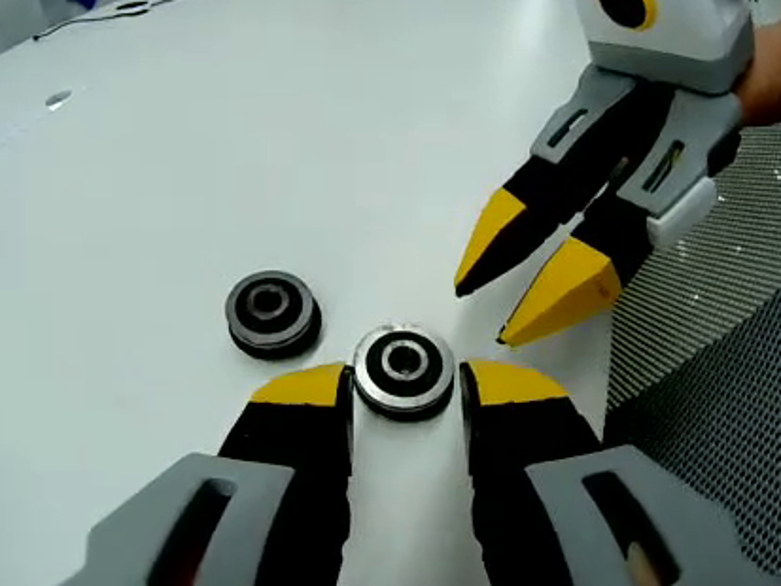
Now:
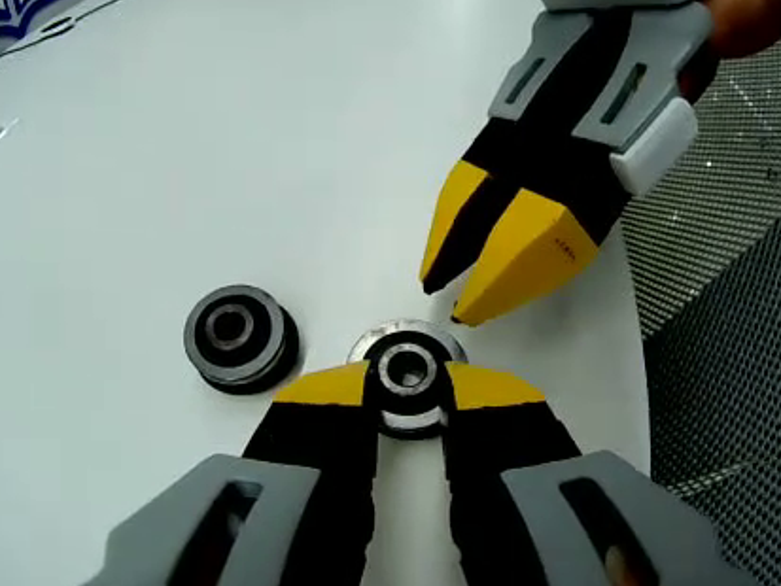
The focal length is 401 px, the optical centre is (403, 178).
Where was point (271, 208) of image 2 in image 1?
[317, 214]
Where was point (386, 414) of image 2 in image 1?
[386, 396]
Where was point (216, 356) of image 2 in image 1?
[251, 323]
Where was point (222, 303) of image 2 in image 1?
[263, 282]
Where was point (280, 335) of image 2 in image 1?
[308, 316]
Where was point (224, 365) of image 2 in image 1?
[256, 331]
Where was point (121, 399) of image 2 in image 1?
[152, 346]
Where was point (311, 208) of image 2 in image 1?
[352, 220]
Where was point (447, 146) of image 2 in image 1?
[480, 188]
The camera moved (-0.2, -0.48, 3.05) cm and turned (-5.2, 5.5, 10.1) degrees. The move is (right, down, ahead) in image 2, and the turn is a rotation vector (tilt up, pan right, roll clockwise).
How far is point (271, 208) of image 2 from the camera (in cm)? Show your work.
Same point in image 1: (317, 214)
Lens distortion: small
Corrected for the turn = (317, 214) rotated by (5.2, -5.5, -10.1) degrees = (281, 196)
Disparity in y = 196 - 208 = -12 px
Pixels from centre = 196 - 178 = 18 px
Depth = (focal length * move down - pixels from centre * move ahead) / disparity = (401 * (-0.48) - 18 * 3.05) / (-12) = (-192.48 - 54.9) / (-12) = -247.38 / (-12) = 20.6 cm
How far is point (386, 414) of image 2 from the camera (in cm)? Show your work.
Same point in image 1: (386, 396)
Lens distortion: too large to triangulate
Depth ≈ 11.0 cm
